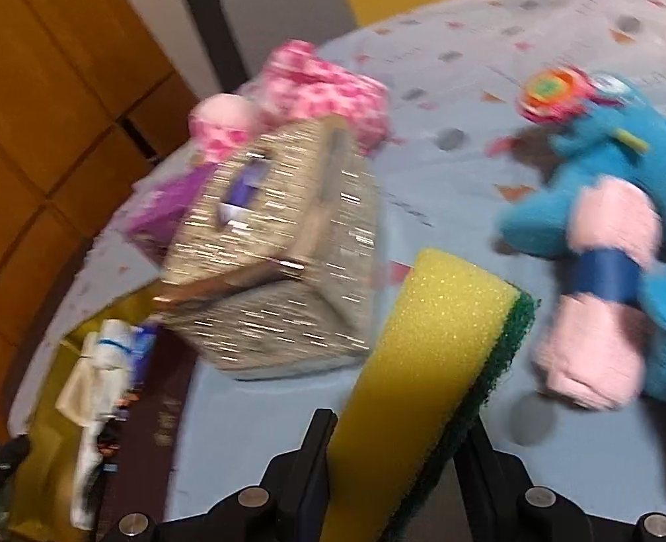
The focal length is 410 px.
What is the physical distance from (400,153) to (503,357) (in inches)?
13.59

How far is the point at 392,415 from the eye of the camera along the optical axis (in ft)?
0.271

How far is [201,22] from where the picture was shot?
3.564 ft

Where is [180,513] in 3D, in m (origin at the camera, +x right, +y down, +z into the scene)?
(-0.119, 0.171, 0.244)

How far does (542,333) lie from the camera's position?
8.27 inches

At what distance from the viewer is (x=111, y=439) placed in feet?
0.939

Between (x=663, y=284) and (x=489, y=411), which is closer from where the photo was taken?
(x=663, y=284)

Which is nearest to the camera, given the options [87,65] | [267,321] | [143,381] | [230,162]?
[267,321]

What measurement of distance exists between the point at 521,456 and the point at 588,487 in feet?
0.128

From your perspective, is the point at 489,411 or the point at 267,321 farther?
the point at 267,321

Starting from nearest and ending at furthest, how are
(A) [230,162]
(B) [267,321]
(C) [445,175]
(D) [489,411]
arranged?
(D) [489,411] → (B) [267,321] → (A) [230,162] → (C) [445,175]

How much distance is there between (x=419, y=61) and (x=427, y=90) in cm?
11.1

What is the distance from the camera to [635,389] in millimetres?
147

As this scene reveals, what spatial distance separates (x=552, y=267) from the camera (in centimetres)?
23.5

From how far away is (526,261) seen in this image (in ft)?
0.813

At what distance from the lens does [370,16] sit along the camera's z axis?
831 millimetres

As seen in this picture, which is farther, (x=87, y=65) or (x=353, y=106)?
(x=87, y=65)

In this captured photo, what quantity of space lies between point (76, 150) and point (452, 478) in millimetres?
1383

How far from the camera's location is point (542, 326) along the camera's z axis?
0.213m

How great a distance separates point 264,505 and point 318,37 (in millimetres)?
1069

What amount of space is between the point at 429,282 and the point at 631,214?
6.31 inches

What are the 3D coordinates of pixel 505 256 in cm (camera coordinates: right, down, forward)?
(11.6, -1.1, 25.9)

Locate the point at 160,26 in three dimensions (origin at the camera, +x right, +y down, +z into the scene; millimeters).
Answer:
(-715, -967, 1295)
